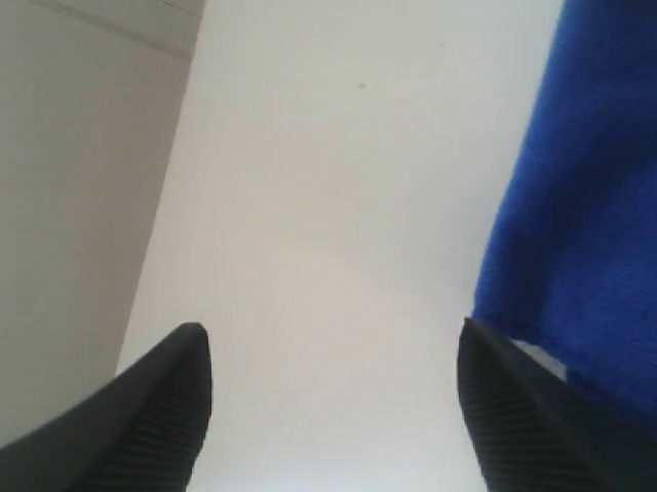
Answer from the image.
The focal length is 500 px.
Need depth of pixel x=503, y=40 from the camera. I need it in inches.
About 7 in
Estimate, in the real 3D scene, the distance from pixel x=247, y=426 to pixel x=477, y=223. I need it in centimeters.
About 16 cm
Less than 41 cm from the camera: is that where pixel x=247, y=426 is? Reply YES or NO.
YES
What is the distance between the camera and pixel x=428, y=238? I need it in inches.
About 7 in
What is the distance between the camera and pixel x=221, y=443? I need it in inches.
About 11 in
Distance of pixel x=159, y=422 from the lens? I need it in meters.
About 0.09 m
